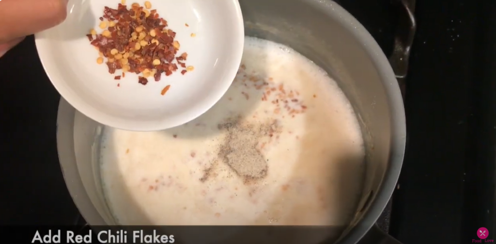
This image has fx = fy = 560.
Let me know the length of the creamy liquid. Report lengths in mm.
Answer:
175 millimetres
